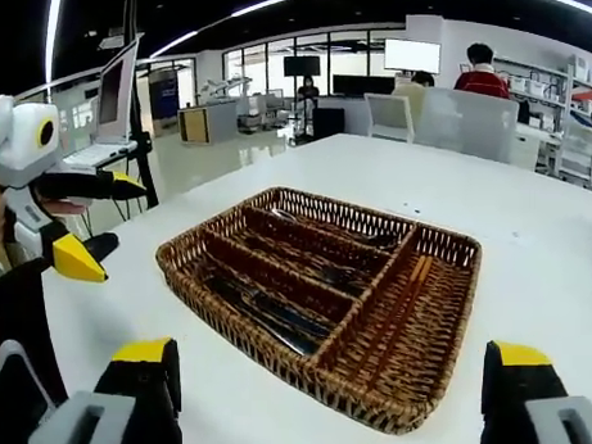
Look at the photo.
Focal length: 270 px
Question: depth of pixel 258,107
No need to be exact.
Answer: Approx. 491 centimeters.

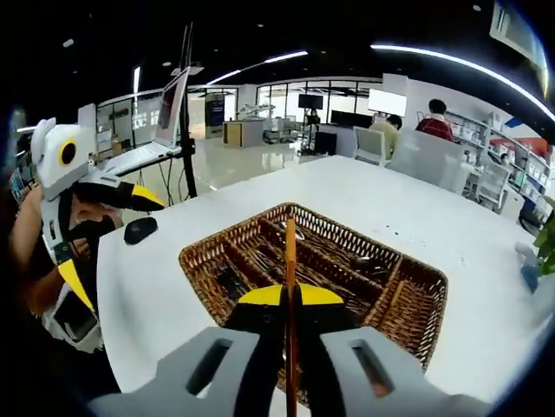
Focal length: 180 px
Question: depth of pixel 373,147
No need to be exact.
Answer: Approx. 182 centimeters.

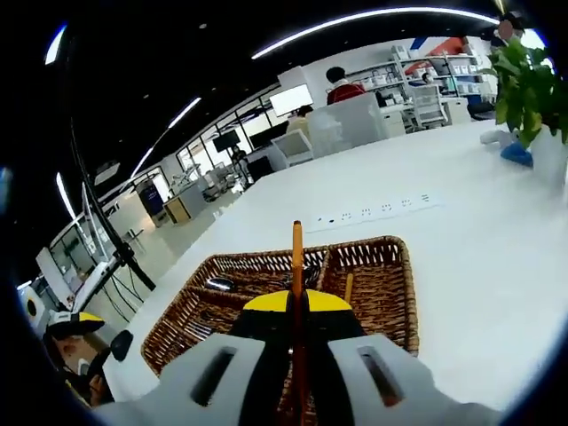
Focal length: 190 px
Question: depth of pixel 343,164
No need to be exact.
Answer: Approx. 67 centimeters.

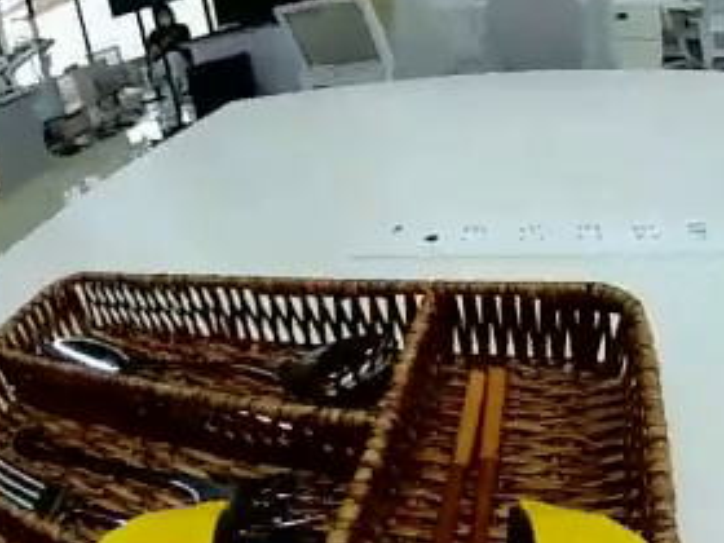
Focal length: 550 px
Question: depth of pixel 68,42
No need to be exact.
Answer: Approx. 485 centimeters.

